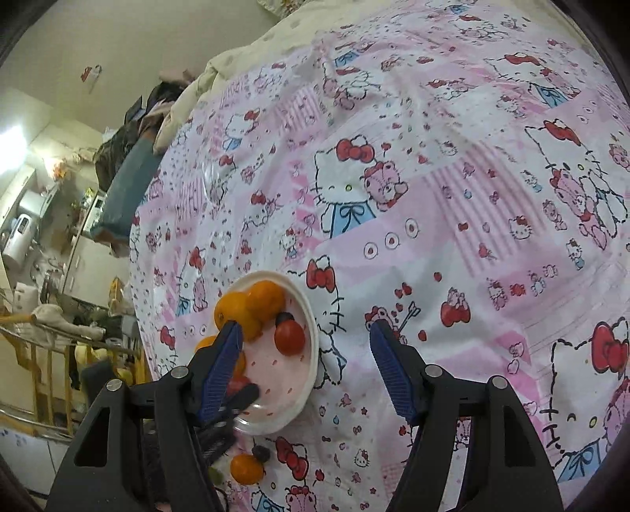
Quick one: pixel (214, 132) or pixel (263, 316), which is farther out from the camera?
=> pixel (214, 132)
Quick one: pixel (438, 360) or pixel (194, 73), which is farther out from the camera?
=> pixel (194, 73)
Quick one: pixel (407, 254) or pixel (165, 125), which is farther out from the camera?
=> pixel (165, 125)
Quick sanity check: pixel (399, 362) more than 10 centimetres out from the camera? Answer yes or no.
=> No.
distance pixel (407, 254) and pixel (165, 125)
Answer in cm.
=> 92.3
